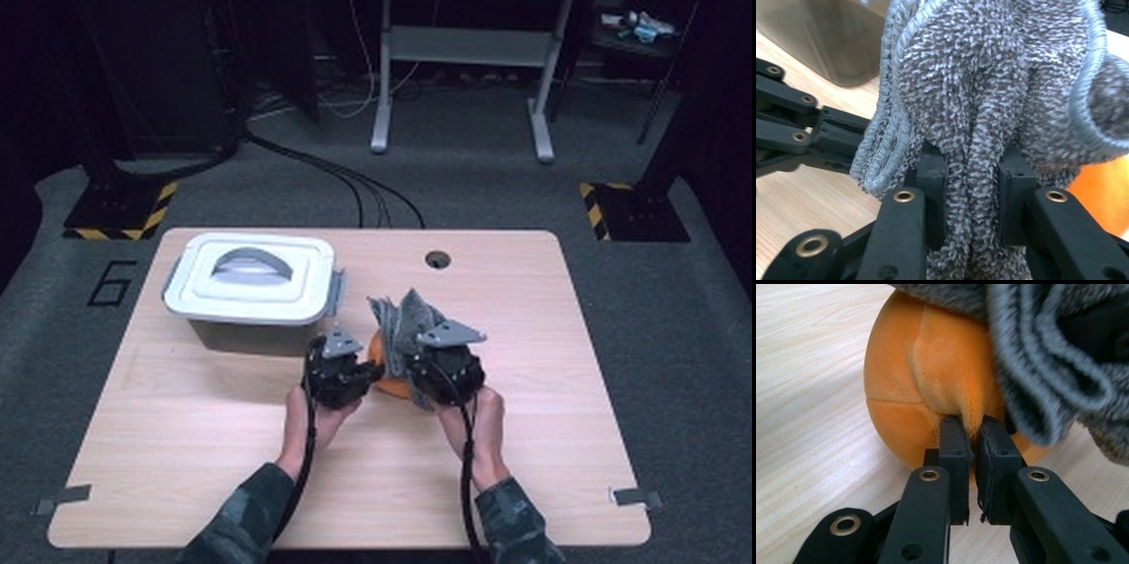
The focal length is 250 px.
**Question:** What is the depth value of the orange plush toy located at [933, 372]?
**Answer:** The orange plush toy located at [933, 372] sits about 3.5 inches away.

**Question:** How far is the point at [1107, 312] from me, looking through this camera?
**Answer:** Roughly 3.0 inches from the viewpoint.

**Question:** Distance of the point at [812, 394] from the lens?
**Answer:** About 7.5 inches.

